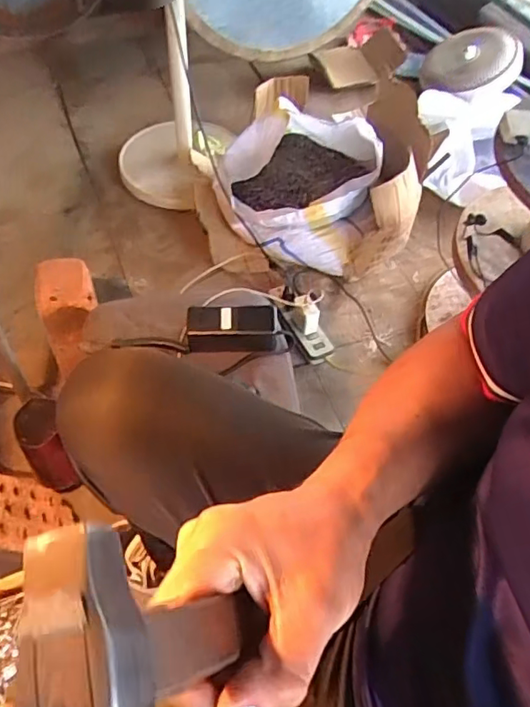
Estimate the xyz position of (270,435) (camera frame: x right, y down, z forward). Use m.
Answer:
(0.005, 0.070, 0.483)

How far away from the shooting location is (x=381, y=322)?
116.9 cm

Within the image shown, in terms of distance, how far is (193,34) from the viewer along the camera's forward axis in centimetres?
139.1

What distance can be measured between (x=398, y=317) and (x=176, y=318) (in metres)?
0.50

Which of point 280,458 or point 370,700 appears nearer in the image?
point 370,700

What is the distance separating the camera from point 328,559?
0.26 m

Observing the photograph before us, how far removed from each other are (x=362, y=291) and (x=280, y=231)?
21.9 cm

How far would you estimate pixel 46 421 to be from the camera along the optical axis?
0.86 meters

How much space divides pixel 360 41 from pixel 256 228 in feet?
2.91

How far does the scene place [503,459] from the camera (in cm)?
31.4

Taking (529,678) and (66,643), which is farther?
(529,678)

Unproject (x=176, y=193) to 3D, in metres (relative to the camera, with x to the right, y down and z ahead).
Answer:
(-0.212, -0.383, 1.347)

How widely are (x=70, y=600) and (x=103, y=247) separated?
3.841 feet

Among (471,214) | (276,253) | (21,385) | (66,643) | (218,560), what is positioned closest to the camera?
(66,643)

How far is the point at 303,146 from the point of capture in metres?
1.28

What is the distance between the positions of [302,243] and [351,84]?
2.459 feet

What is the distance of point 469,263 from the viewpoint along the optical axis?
946mm

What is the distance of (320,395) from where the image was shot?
1.07m

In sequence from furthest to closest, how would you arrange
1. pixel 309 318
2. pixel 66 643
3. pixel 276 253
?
1. pixel 276 253
2. pixel 309 318
3. pixel 66 643

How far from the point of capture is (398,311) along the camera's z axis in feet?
3.88

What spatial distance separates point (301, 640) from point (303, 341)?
34.22 inches

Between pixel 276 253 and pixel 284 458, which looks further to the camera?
pixel 276 253

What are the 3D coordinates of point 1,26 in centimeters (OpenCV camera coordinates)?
(-72.9, -90.6, 155.2)
